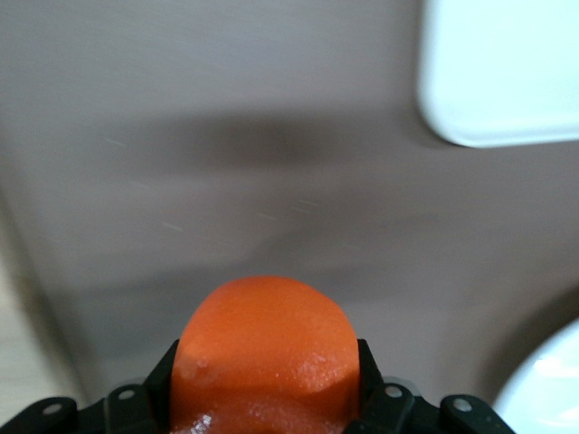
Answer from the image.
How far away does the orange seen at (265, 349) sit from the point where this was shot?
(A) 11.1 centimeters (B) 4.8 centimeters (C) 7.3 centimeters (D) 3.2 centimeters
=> (A) 11.1 centimeters
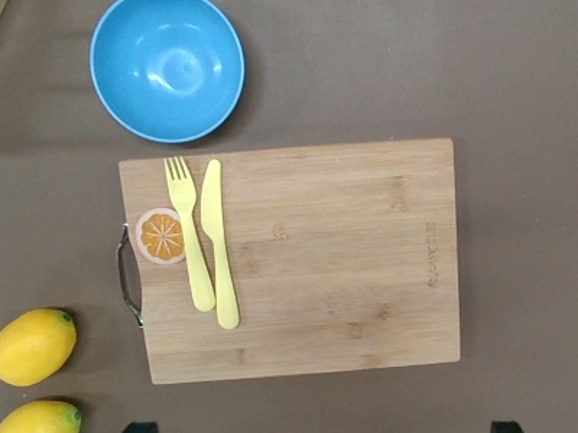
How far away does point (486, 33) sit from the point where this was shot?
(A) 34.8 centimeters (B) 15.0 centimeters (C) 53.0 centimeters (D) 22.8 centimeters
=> (C) 53.0 centimeters
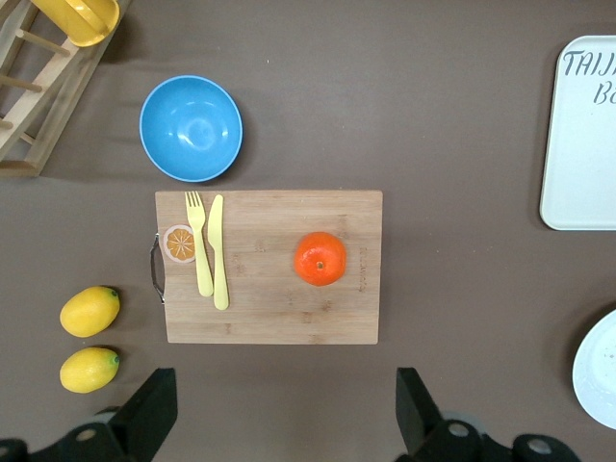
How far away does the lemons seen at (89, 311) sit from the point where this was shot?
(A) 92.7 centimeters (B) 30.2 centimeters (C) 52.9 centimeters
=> (C) 52.9 centimeters
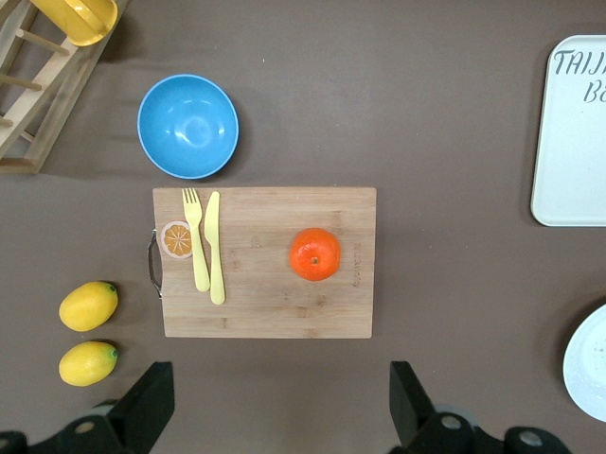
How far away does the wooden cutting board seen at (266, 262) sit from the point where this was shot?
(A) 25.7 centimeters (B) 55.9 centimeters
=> (B) 55.9 centimeters
